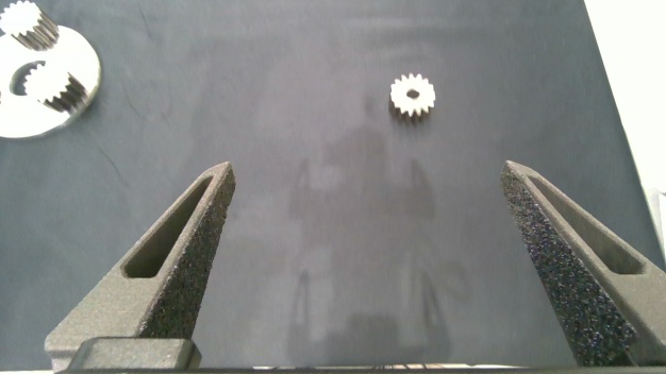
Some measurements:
[request] Checking: how far is the spot at pixel (34, 261) from my camera right now? No need to be exact. Spell it out.
[reply] thirteen inches
[request] Taking the spot at pixel (376, 339) as the reference, how far behind it is the spot at pixel (443, 87) in depth? No need to be exact. Spell it out.
[reply] three inches
[request] Let me know the depth of the disc @ (33, 114). No need to be exact. Spell it out.
[reply] fourteen inches
